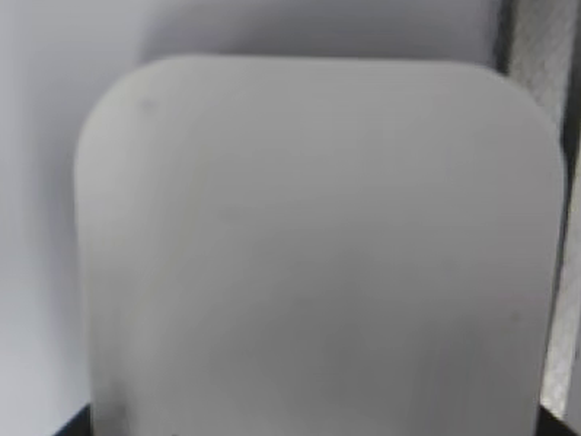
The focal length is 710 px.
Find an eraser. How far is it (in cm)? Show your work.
Location: (313, 346)
Endpoints: (92, 361), (542, 361)
Size in pixels = 542 - 92 = 450 px
Real size ≈ 5.9 cm
Depth = focal length * real size / size in pixels = 710 * 5.9 / 450 = 9.3 cm
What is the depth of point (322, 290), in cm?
9.1
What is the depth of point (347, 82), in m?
0.086
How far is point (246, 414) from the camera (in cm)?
9.4
